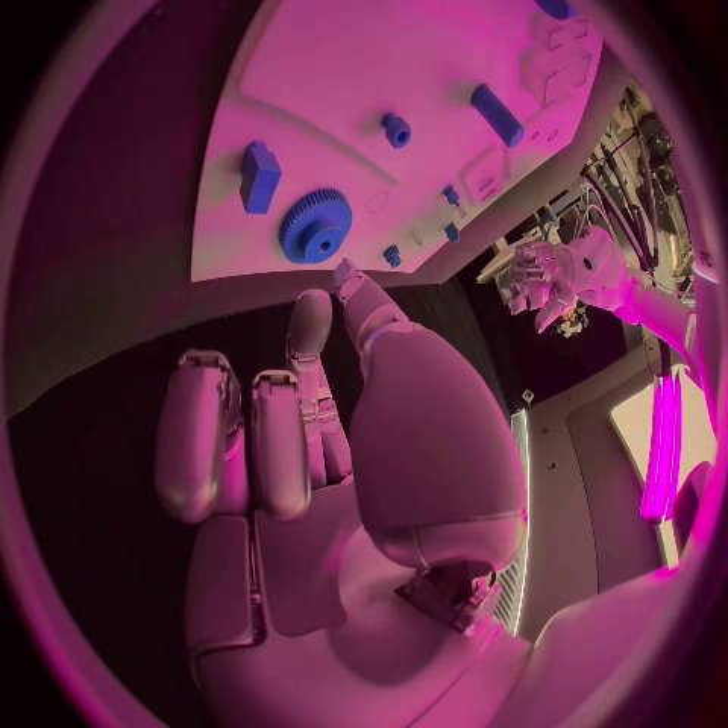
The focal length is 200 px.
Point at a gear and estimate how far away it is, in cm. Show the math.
Pixel: (316, 226)
Edge pixels: (286, 257), (345, 198)
Span in the image = sqrt((345 - 286)^2 + (257 - 198)^2) = 83 px
Actual span: about 5.8 cm
Distance from the camera = focal length * actual span / span in the image = 200 * 5.8 / 83 = 14.0 cm
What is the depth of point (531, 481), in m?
1.39
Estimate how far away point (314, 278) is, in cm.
23.8
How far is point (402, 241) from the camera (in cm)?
26.4
